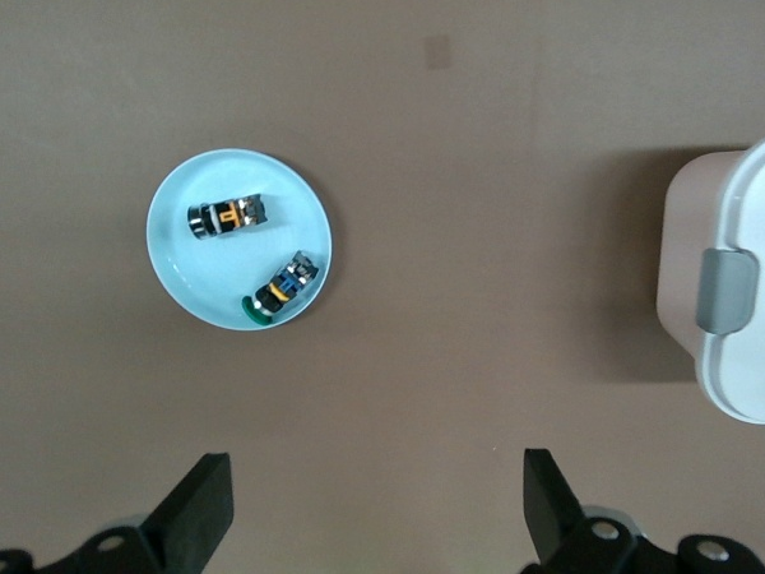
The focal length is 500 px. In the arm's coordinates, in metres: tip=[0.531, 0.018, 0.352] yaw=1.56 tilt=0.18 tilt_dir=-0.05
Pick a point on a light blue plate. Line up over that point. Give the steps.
Light blue plate: at (208, 273)
Where the gripper would land: (403, 240)
Gap right in the picture ≈ -0.205 m
Gap up in the picture ≈ -0.029 m
Picture right, in the arm's axes = (cos(yaw), sin(yaw)) = (cos(1.56), sin(1.56)) = (0.011, 1.000)
Picture up, in the arm's axes = (-sin(yaw), cos(yaw)) = (-1.000, 0.011)
Move = gap right * picture right + gap up * picture up = -0.205 * (0.011, 1.000) + (-0.029) * (-1.000, 0.011) = (0.027, -0.205) m
New position = tip + move = (0.531, 0.018) + (0.027, -0.205) = (0.558, -0.187) m
Length of the move = sqrt(0.027^2 + (-0.205)^2) = 0.207 m
Lined up to begin with (within 0.02 m)? 0.207 >= 0.02, so no
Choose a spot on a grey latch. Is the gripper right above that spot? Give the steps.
Grey latch: at (729, 274)
Where the gripper would land: (403, 240)
Gap right in the picture ≈ 0.245 m
Gap up in the picture ≈ 0.001 m
Picture right, in the arm's axes = (cos(yaw), sin(yaw)) = (cos(1.56), sin(1.56)) = (0.011, 1.000)
Picture up, in the arm's axes = (-sin(yaw), cos(yaw)) = (-1.000, 0.011)
Move = gap right * picture right + gap up * picture up = 0.245 * (0.011, 1.000) + 0.001 * (-1.000, 0.011) = (0.002, 0.245) m
New position = tip + move = (0.531, 0.018) + (0.002, 0.245) = (0.533, 0.263) m
Length of the move = sqrt(0.002^2 + 0.245^2) = 0.245 m
Lined up (within 0.02 m)? 0.245 >= 0.02, so no
